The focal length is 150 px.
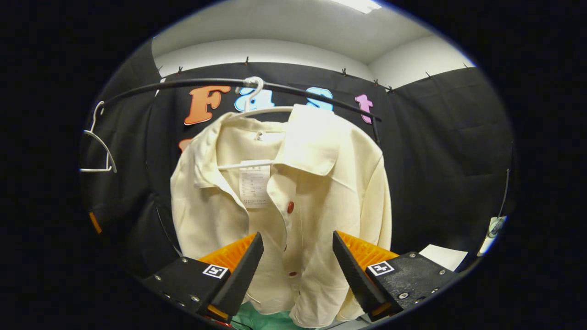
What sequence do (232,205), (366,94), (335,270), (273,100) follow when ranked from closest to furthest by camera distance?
(335,270)
(232,205)
(273,100)
(366,94)

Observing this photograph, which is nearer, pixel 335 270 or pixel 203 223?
pixel 335 270

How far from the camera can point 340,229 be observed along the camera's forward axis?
163 mm

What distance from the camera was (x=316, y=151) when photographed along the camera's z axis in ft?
0.595

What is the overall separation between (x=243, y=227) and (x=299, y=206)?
118 millimetres

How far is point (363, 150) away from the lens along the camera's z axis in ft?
0.610

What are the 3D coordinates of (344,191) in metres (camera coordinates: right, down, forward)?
(0.063, 0.032, 0.174)

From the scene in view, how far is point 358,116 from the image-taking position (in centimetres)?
97.8

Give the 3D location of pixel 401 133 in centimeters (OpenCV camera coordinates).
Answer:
(102.7, -37.9, 108.8)

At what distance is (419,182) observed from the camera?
0.918m

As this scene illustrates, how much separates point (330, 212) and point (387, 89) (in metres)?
1.730

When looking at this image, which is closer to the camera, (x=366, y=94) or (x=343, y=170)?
(x=343, y=170)

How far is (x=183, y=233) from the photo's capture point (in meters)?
0.223

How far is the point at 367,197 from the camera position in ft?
0.591

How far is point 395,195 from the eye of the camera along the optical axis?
103.2 cm

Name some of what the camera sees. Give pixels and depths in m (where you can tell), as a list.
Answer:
- hamper (257, 319)
- shirt (321, 183): 0.188 m
- white sheet (438, 254)
- empty hanger (98, 146)

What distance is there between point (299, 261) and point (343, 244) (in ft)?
0.540

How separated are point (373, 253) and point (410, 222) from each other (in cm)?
138.1
